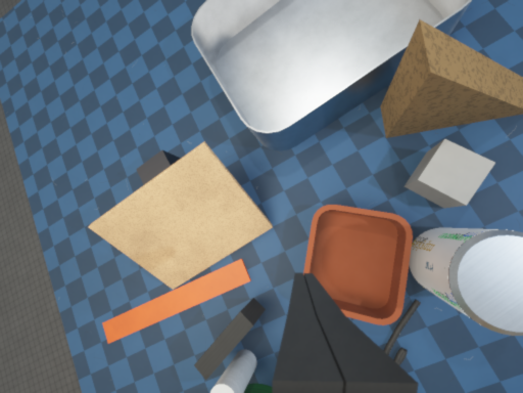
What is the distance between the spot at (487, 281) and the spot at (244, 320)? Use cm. 21.9 cm
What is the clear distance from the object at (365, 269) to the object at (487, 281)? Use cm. 0.7 cm
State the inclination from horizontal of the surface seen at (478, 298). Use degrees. 0 deg
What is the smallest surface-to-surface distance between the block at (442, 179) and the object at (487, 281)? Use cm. 2.2 cm
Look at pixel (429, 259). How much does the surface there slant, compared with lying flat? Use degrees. 90 deg
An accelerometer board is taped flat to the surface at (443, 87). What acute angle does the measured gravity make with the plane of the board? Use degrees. 0 deg
